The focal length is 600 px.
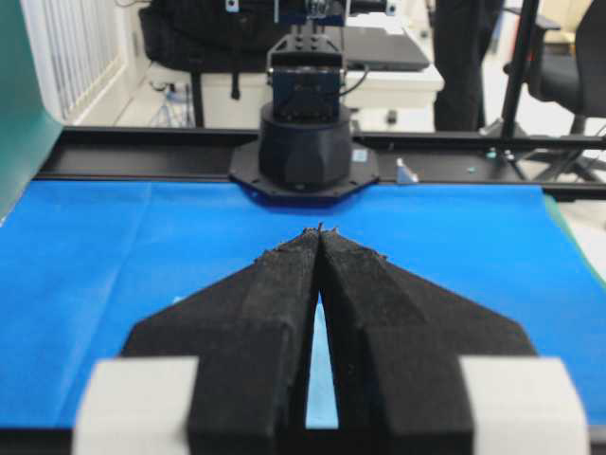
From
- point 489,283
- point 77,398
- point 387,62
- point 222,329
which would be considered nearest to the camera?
point 222,329

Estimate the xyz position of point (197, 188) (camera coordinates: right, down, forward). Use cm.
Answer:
(-13.4, -5.0, 85.0)

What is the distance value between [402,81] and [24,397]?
1.120 metres

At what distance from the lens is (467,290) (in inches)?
25.68

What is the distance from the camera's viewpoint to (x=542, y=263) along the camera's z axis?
0.702 m

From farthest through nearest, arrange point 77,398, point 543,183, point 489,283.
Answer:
point 543,183, point 489,283, point 77,398

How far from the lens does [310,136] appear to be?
752 mm

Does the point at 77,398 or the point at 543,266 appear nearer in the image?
the point at 77,398

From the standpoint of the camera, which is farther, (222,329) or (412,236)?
(412,236)

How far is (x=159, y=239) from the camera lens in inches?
29.08

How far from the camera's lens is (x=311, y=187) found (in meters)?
0.790

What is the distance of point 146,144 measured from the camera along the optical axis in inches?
38.19

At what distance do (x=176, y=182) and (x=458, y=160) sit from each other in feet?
1.411

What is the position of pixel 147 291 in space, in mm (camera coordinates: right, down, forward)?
(-157, 73, 652)

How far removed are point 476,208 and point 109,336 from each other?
0.497m

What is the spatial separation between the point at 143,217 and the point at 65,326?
0.710 feet

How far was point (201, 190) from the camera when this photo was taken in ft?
2.774

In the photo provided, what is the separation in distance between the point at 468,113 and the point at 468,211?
4.149 ft

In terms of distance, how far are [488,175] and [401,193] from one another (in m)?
0.145

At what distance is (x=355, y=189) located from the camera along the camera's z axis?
0.798 metres

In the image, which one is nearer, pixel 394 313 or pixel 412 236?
pixel 394 313

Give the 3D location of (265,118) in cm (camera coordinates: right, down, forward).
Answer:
(-3.4, -13.6, 77.5)

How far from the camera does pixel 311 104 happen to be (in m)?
0.748
